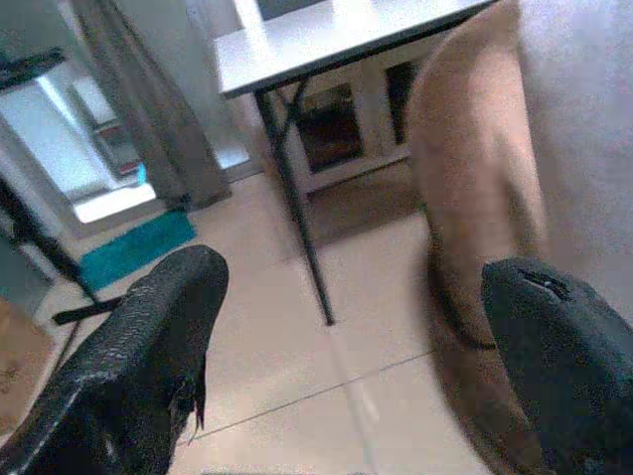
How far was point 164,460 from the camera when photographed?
70 mm

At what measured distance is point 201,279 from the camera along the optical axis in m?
0.083

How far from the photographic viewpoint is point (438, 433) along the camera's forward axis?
0.845 m

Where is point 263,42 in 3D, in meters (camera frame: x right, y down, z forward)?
(-0.119, -0.435, 0.913)

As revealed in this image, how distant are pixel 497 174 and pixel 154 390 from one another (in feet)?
1.692

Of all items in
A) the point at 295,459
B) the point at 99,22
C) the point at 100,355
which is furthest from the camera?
the point at 99,22

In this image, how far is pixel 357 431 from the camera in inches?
34.88

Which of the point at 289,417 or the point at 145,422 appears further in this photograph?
the point at 289,417

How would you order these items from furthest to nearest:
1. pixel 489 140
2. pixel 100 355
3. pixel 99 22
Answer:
pixel 99 22
pixel 489 140
pixel 100 355

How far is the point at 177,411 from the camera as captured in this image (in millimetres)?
72

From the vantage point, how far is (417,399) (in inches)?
35.73

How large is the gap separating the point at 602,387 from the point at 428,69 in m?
0.643

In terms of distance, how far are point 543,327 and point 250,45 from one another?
0.986 meters

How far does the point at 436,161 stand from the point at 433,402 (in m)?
0.598

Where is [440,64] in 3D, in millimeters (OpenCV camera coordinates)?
(188, -261, 616)

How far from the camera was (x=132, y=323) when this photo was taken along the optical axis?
0.066 m

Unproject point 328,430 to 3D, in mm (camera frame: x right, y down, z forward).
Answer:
(27, 427, 902)

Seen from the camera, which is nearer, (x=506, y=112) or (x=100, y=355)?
(x=100, y=355)

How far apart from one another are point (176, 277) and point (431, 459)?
0.893 metres

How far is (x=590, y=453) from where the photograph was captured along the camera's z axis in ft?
0.211

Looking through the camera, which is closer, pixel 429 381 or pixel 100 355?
pixel 100 355

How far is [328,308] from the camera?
1.081 m
